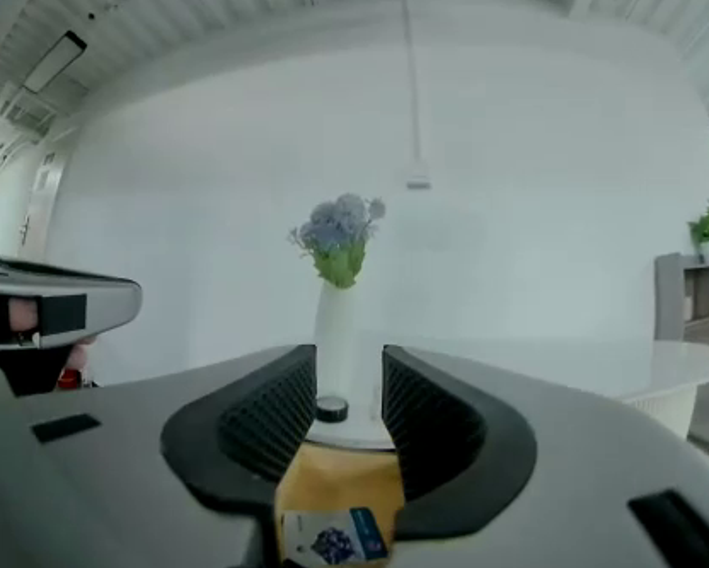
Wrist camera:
How much distance separates the camera from the spot at pixel 234,231 (cm)? Round it. 103
How much distance separates the camera from the white vase at 334,360 (cm)? Round it. 43
How much distance separates the camera from the spot at pixel 300,87 (cm)? Round it. 99
How much distance separates the camera from the spot at pixel 172,272 (cm)? Round it. 110
